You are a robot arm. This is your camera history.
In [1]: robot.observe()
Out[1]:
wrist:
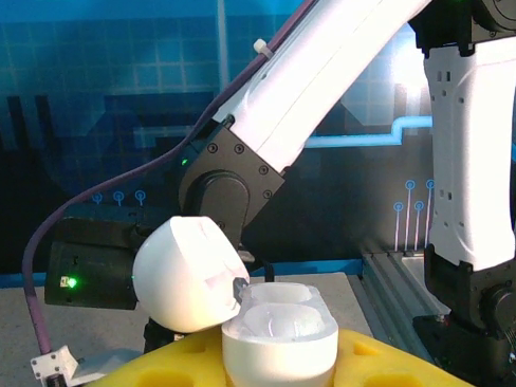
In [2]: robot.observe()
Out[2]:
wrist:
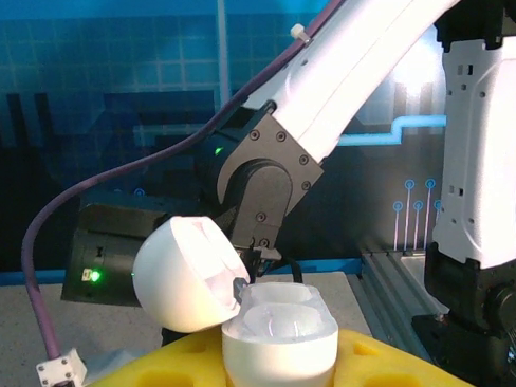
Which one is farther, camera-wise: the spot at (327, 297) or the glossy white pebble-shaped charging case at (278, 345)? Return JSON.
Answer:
{"estimate": "spot at (327, 297)"}
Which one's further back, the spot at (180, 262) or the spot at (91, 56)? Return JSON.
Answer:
{"estimate": "spot at (91, 56)"}
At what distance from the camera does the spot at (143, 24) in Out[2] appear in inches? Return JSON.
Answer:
{"estimate_in": 24.9}
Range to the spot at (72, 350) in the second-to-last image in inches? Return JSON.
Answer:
{"estimate_in": 20.2}
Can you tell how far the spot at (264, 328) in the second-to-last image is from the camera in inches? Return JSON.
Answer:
{"estimate_in": 2.7}
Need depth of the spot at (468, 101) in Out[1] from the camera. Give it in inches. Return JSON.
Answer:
{"estimate_in": 12.5}
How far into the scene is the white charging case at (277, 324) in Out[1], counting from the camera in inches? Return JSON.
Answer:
{"estimate_in": 2.7}
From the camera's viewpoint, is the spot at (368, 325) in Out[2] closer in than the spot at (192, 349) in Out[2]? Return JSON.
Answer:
{"estimate": false}
